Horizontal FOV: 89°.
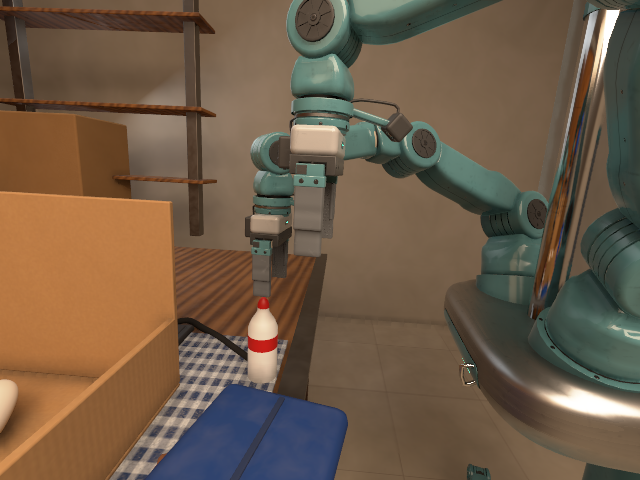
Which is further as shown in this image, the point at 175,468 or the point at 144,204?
the point at 144,204

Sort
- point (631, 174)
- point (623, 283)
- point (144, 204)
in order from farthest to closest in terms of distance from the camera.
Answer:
point (144, 204)
point (623, 283)
point (631, 174)

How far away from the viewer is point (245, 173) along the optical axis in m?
2.456

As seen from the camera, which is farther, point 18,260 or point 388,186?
point 388,186

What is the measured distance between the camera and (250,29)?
7.387 ft

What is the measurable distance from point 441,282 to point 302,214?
2.429 metres

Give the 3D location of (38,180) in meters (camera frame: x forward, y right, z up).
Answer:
(1.568, -1.350, 0.285)

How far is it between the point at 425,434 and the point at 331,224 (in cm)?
147.1

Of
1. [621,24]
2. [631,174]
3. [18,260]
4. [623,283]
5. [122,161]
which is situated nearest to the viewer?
[621,24]

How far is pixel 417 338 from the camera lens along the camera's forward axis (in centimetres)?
237.5

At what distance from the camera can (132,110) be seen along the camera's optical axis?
1.777 metres

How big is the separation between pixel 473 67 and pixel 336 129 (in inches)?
94.26

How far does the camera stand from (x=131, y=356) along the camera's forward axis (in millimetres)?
447

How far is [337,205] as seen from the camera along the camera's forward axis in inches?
96.95

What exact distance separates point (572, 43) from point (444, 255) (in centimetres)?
162.2

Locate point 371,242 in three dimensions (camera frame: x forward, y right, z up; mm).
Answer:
(2504, 394, -19)

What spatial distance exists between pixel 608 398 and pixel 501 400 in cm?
11.9

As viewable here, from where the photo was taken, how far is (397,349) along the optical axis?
2211 millimetres

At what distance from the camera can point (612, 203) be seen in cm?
176.3

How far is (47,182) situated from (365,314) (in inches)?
85.20

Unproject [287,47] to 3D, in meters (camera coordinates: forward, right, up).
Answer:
(2.261, -0.225, 1.331)

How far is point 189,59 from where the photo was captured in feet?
5.503

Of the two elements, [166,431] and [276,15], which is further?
[276,15]
